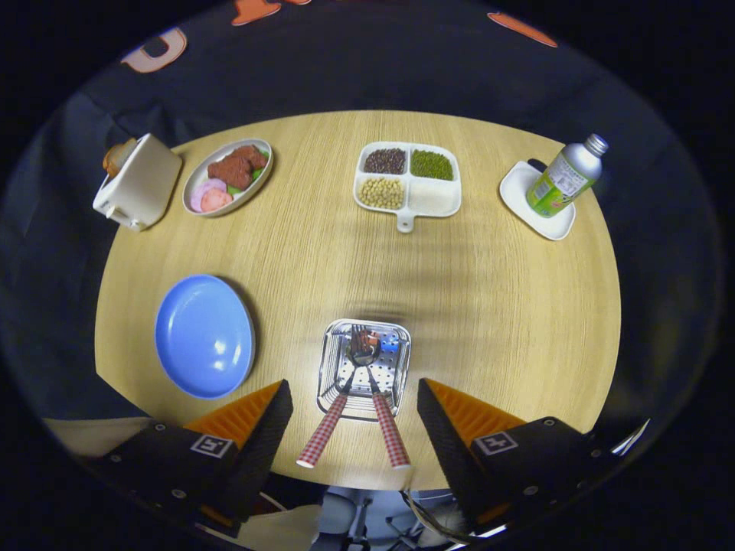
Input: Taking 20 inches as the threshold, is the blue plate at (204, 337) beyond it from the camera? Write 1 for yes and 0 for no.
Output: 0
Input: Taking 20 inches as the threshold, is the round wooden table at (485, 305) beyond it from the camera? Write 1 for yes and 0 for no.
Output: 0
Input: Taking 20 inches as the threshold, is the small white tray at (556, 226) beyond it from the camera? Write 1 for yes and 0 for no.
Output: 0
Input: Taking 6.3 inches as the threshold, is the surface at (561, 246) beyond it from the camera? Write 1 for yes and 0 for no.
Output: 1
